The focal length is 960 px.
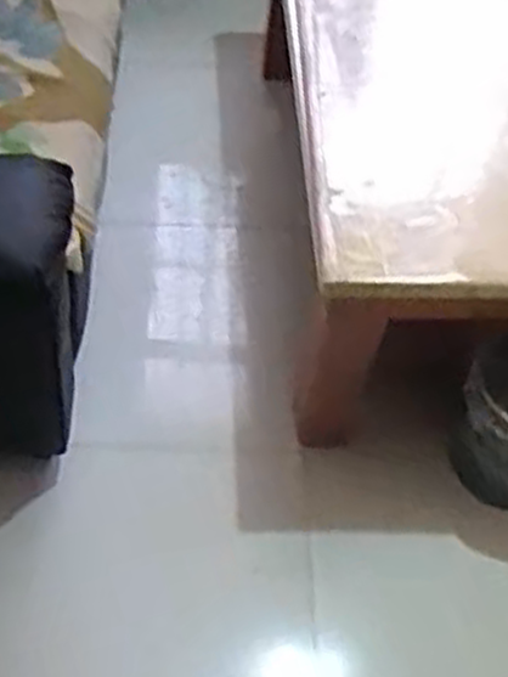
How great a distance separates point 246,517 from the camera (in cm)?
171.0

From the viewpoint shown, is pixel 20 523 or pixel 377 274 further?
pixel 20 523

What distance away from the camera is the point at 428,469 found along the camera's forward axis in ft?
5.619

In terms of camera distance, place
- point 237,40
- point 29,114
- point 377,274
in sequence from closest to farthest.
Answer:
point 377,274
point 29,114
point 237,40

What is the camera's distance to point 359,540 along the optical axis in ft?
5.494

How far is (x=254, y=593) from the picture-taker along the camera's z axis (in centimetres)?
165.9

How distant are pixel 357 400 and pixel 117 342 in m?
0.564

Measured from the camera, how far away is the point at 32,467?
164.9 cm

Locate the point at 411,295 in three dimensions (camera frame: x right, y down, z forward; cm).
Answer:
(22.6, -5.9, 141.8)

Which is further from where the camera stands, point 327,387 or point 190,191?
point 190,191

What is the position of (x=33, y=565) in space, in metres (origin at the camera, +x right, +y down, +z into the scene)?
(-0.389, 0.401, 1.637)

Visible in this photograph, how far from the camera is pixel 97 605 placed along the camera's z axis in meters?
1.646

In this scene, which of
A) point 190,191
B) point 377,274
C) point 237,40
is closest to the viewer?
point 377,274

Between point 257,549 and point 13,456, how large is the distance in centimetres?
46.1

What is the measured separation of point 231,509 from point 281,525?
9.4 cm

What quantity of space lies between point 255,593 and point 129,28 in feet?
4.895

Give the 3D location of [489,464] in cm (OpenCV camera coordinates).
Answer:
(40.1, 21.8, 165.8)

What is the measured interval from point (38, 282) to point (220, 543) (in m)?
0.597

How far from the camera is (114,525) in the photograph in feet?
5.553

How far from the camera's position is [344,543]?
1.678 m

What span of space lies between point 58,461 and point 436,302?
698mm

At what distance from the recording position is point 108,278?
6.475 feet

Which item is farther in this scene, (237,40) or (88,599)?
(237,40)
